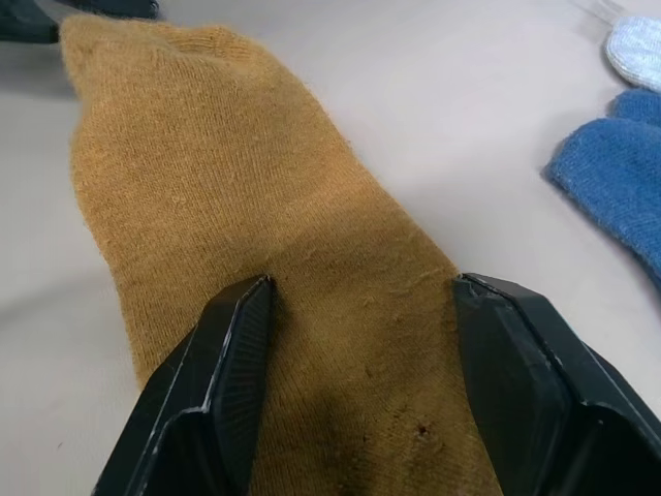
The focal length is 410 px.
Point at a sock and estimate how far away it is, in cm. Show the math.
Pixel: (217, 178)
Edge pixels: (116, 289), (418, 228)
Size in pixels = √((418 - 116)² + (289 - 228)²) = 308 px
Physical size ≈ 7.7 cm
Distance from the camera = focal length · physical size / size in pixels = 410 · 7.7 / 308 = 10.2 cm
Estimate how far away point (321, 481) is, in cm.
8.0
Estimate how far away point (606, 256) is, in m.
0.130
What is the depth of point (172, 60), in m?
0.107
